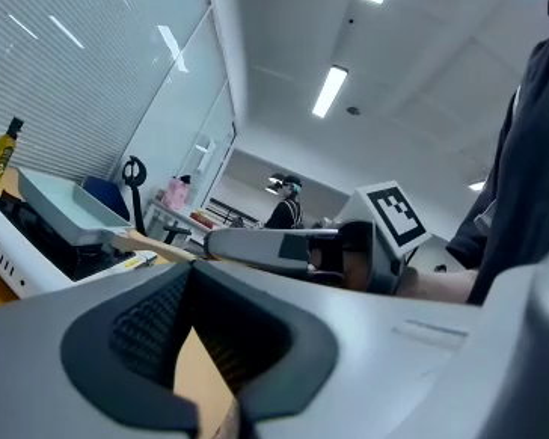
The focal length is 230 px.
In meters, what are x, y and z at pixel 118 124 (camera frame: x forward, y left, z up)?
(1.009, 0.880, 0.519)

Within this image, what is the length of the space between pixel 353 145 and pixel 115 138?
4263mm

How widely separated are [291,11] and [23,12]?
283.7 cm

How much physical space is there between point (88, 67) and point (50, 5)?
335 mm

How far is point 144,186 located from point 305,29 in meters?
2.72

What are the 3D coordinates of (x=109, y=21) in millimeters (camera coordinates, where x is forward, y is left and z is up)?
(559, 679, 853)

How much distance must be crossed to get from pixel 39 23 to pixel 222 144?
3282mm

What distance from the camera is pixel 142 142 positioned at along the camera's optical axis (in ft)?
4.40

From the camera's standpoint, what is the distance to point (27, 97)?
0.42 m

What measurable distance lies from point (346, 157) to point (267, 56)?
2616mm

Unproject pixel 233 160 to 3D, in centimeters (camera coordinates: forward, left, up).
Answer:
(449.4, 81.0, 118.1)

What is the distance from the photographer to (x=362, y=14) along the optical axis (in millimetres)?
2040

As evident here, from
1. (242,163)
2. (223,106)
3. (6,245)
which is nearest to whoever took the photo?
(6,245)

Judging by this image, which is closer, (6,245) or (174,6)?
(6,245)

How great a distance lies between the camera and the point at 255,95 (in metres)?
3.65

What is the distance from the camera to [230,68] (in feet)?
7.25

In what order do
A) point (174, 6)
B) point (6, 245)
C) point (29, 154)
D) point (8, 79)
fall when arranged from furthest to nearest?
1. point (174, 6)
2. point (29, 154)
3. point (8, 79)
4. point (6, 245)

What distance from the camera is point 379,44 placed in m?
2.39

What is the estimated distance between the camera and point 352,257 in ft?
0.65

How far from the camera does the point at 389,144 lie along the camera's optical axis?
13.524ft

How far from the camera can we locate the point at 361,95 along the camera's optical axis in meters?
3.26

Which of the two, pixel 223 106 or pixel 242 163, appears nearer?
pixel 223 106

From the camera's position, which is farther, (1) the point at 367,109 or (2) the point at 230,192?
(2) the point at 230,192
